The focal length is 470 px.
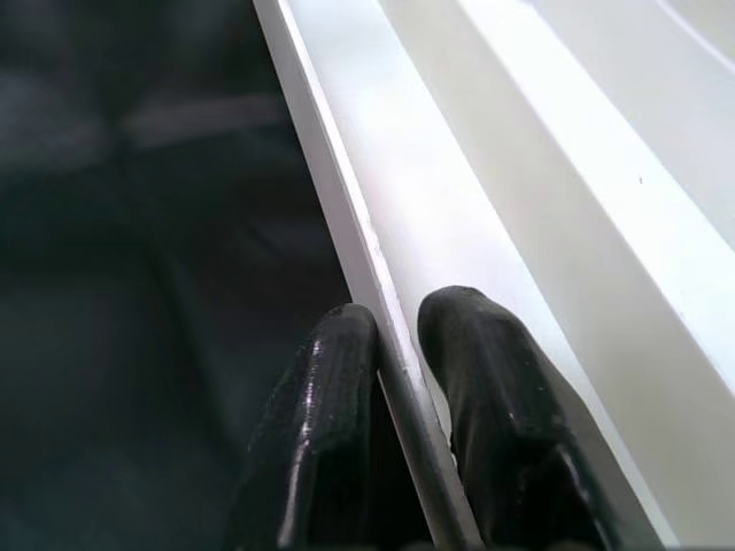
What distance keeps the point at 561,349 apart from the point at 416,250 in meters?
0.055

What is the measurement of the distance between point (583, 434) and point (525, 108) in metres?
0.141

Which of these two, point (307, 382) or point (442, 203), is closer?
point (307, 382)

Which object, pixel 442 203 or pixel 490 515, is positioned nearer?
pixel 490 515

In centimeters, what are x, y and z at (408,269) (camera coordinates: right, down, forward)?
(1.3, 0.0, 15.1)

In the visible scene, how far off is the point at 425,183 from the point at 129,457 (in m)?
0.133

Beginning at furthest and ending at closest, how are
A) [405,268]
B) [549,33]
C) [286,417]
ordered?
[549,33]
[405,268]
[286,417]

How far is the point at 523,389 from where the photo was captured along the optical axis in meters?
0.062

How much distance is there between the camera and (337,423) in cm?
6.1

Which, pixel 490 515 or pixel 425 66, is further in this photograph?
pixel 425 66

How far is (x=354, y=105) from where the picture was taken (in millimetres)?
194

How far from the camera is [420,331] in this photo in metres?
0.091

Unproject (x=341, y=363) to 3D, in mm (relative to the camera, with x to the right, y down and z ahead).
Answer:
(-4, 14, 71)

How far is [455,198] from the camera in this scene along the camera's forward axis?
0.181 metres

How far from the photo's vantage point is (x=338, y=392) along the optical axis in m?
0.065

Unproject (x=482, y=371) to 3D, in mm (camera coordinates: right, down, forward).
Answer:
(16, 15, 66)

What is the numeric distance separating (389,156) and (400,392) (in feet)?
0.390

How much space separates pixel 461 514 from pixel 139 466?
7.4cm

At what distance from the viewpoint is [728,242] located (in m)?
0.167

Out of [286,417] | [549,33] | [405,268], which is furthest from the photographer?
[549,33]

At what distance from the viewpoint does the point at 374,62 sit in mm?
206

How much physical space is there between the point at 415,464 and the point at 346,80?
161 mm

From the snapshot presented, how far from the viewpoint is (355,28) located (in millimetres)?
215
